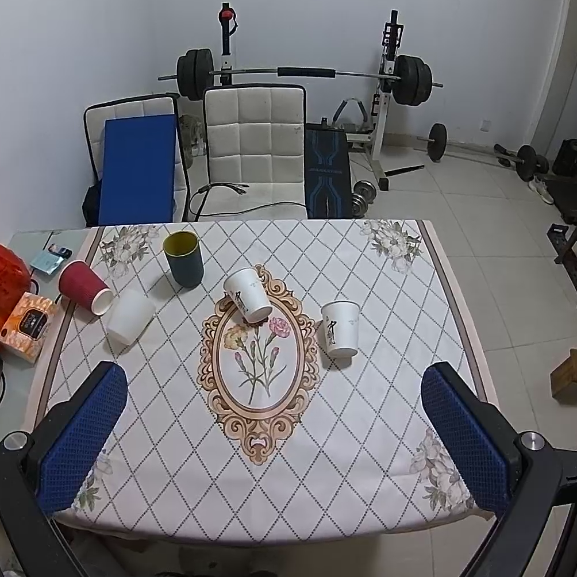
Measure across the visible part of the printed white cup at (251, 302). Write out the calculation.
Actual size ≈ 11.0 cm
Endpoints: (235, 271), (262, 322)
Size in the image = √((262 - 235)² + (322 - 271)²) = 58 px
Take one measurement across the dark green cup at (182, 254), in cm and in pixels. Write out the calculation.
Actual size ≈ 12.5 cm
Endpoints: (177, 231), (191, 288)
Size in the image = √((191 - 177)² + (288 - 231)²) = 59 px
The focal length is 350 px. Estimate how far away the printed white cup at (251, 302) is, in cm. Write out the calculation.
Depth = focal length · actual size / size in the image = 350 · 11.0 / 58 = 66.4 cm
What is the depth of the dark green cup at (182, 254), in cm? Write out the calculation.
Depth = focal length · actual size / size in the image = 350 · 12.5 / 59 = 74.2 cm
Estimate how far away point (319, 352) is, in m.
0.645
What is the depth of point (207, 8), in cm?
179.7
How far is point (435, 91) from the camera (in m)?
2.286
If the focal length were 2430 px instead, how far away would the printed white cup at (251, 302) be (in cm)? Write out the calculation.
Depth = focal length · actual size / size in the image = 2430 · 11.0 / 58 = 460.9 cm
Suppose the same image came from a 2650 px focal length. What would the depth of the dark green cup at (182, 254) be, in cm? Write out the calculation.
Depth = focal length · actual size / size in the image = 2650 · 12.5 / 59 = 561.4 cm
